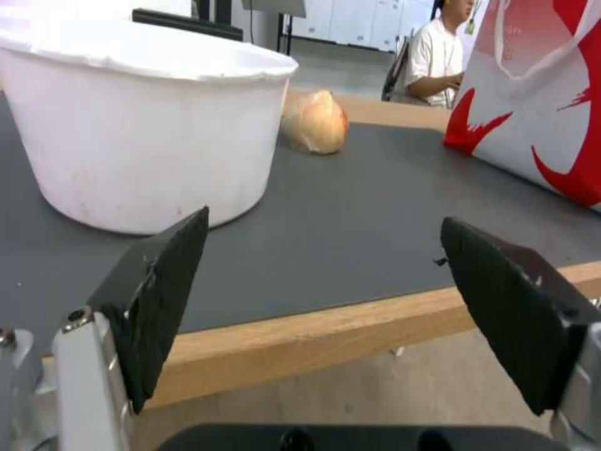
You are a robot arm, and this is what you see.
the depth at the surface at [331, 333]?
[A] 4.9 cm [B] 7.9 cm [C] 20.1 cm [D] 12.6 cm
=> C
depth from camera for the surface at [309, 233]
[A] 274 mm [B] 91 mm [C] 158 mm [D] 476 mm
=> A
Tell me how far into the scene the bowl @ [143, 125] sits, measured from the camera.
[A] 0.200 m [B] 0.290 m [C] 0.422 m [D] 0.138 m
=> A
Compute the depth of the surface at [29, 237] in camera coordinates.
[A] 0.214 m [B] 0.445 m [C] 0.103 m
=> A
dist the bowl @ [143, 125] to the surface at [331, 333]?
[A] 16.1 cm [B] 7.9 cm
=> A
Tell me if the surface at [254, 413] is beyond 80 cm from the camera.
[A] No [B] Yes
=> B
